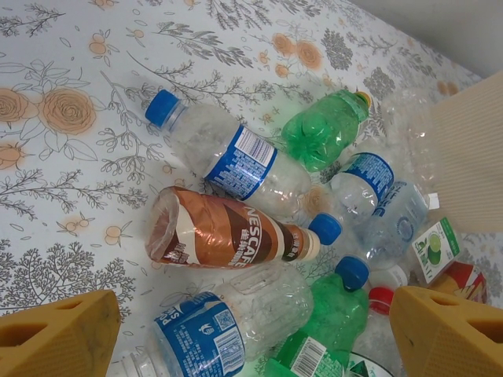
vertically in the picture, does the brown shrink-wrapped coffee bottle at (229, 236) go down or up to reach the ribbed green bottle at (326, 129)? up
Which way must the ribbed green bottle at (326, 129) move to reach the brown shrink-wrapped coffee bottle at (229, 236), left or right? left
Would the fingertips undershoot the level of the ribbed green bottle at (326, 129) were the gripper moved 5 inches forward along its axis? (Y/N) Y
